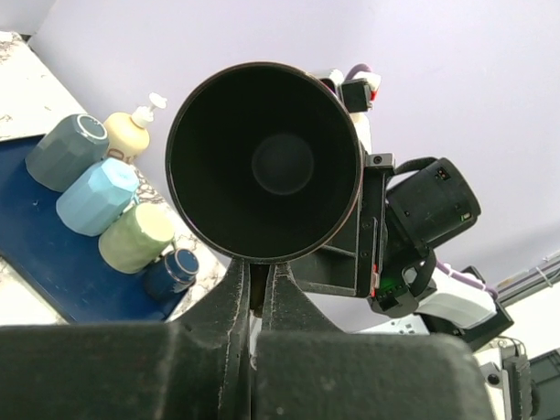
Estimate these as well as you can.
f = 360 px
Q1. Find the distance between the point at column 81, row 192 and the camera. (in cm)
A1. Approx. 51.8 centimetres.

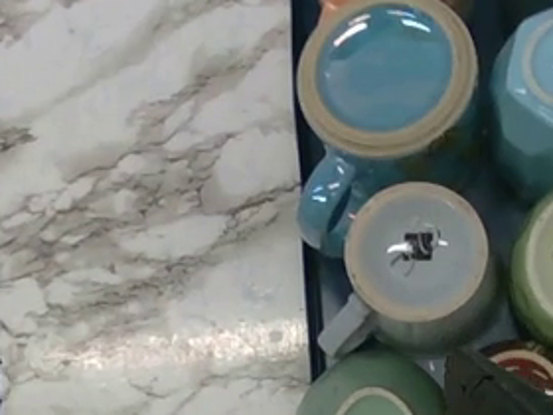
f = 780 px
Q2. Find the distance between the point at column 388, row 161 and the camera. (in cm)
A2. Approx. 36.6 centimetres.

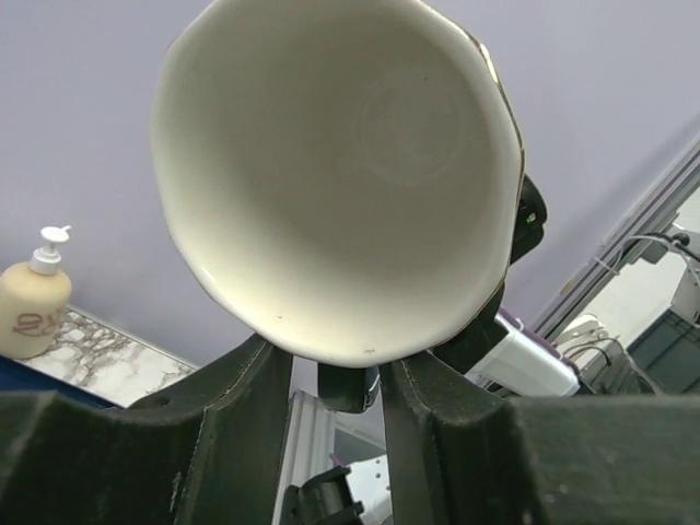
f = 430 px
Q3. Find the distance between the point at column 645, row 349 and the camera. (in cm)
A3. Approx. 226.8 centimetres.

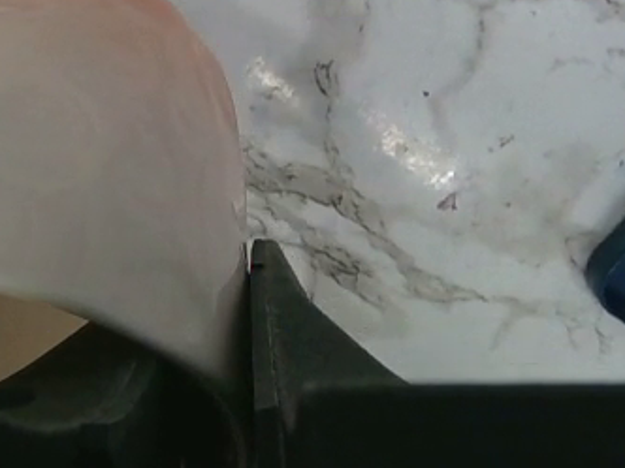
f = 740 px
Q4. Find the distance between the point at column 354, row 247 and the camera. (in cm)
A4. Approx. 29.6 centimetres.

